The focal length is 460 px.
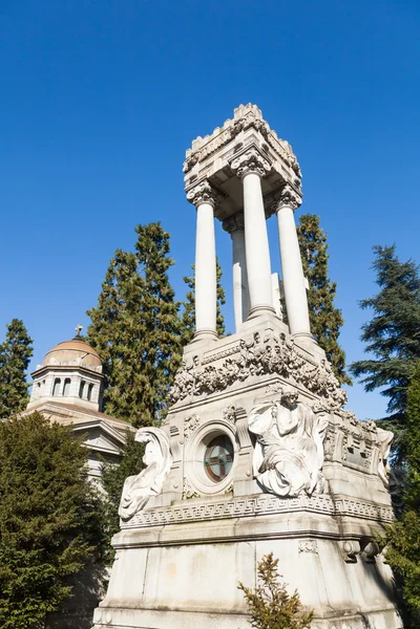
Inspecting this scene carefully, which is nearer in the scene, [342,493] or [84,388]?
[342,493]

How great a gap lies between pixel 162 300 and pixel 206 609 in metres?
26.4

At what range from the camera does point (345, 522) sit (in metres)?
8.67

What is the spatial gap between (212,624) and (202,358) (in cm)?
598

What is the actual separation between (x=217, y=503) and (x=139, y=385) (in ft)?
66.5

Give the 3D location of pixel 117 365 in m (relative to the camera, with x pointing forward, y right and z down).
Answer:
(30.73, -6.17, 3.38)

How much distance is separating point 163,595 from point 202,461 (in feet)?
9.18

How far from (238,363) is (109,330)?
2495 centimetres

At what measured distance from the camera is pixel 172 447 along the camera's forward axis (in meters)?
11.3

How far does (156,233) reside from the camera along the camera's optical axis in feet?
122

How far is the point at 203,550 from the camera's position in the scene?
8.98 m

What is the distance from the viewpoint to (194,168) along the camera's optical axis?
626 inches

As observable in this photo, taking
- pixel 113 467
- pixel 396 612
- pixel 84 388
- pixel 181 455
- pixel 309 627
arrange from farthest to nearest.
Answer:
pixel 84 388
pixel 113 467
pixel 181 455
pixel 396 612
pixel 309 627

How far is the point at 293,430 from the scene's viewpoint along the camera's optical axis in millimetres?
9234

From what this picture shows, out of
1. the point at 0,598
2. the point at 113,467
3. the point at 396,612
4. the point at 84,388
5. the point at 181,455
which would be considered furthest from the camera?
the point at 84,388

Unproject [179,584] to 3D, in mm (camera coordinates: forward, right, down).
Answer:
(9109, -610, 5321)

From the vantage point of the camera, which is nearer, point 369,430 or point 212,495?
point 212,495

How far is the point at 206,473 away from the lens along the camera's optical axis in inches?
420

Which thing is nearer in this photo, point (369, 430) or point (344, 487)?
point (344, 487)

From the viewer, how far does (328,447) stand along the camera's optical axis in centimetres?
984

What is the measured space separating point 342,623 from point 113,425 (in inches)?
826

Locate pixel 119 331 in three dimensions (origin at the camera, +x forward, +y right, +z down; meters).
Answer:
(32.88, -6.45, 1.23)

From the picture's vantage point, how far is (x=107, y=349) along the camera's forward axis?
34094mm
